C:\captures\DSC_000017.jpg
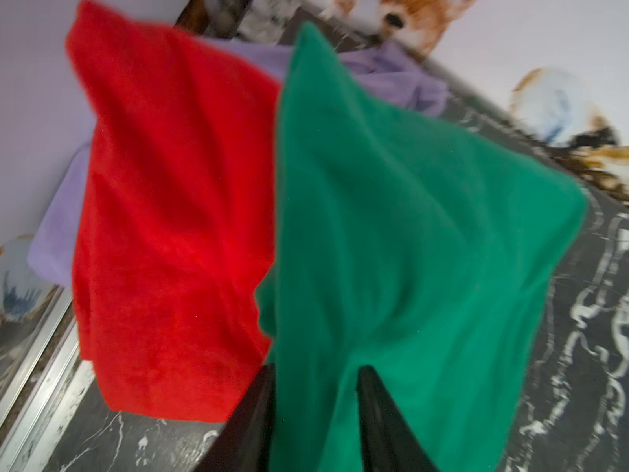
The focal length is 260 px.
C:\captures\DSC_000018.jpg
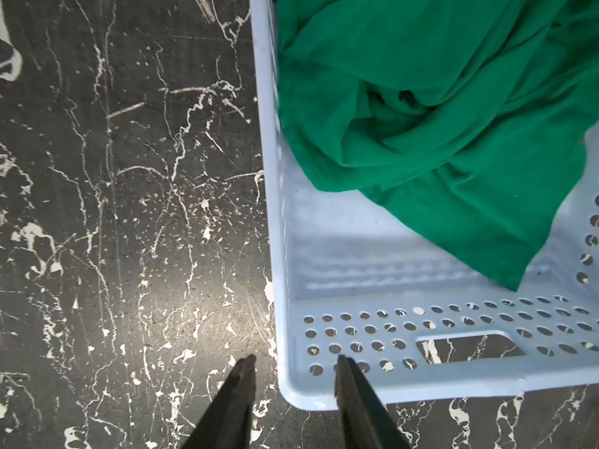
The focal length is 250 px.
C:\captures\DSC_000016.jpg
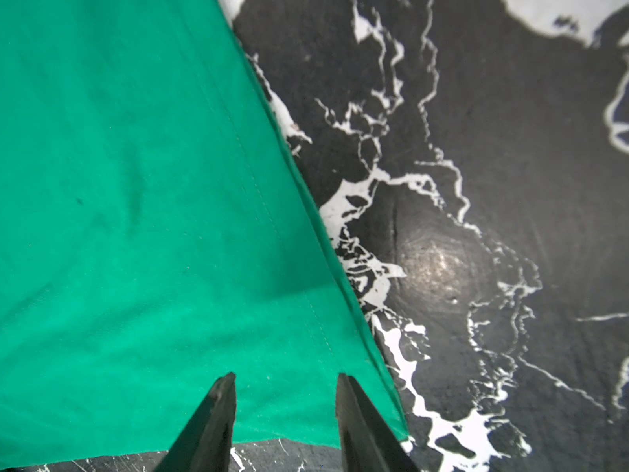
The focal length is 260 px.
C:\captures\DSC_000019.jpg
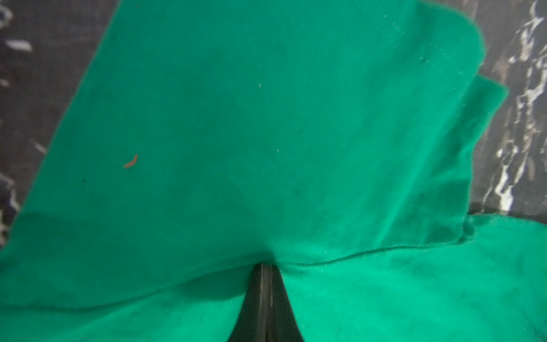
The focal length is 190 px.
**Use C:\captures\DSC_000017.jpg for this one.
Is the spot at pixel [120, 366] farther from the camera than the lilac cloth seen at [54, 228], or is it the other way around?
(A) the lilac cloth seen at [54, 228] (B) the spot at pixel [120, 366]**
(A)

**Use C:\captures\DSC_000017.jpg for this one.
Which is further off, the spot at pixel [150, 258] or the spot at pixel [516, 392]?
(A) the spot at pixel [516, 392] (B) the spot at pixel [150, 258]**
(A)

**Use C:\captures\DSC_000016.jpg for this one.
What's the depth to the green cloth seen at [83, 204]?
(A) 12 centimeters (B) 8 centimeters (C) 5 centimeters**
(A)

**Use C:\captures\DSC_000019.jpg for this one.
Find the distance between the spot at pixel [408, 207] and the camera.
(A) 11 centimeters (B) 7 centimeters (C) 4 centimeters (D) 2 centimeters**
(A)

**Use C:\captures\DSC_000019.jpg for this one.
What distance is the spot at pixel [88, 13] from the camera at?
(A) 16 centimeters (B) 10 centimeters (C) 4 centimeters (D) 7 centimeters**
(D)

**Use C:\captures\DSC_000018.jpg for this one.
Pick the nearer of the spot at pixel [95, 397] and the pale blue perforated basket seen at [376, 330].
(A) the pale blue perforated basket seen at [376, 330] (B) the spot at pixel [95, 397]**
(A)

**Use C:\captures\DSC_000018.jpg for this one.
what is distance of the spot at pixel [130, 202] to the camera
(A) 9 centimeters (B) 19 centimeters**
(B)

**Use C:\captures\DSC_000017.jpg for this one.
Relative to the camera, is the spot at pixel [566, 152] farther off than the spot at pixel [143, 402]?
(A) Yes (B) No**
(A)

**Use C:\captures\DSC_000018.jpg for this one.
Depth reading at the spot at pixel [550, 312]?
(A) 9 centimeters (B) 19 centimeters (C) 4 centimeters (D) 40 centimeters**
(B)

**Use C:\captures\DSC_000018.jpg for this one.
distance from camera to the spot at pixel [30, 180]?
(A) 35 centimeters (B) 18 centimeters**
(B)

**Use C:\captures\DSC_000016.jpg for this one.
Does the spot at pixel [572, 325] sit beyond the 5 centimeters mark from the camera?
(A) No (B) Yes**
(B)

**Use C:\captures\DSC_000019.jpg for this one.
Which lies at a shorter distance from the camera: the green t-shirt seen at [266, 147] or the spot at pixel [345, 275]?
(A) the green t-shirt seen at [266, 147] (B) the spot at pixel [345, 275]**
(A)

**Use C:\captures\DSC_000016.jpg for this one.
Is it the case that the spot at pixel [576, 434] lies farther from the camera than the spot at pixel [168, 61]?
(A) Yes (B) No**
(A)

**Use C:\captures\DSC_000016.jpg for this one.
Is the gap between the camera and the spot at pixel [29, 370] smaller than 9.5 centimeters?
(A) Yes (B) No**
(B)

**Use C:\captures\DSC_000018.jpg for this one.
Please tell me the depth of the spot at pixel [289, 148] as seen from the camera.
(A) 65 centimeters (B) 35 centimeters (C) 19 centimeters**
(C)

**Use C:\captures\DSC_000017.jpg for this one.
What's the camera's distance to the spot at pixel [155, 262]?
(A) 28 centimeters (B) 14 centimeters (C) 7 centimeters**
(B)

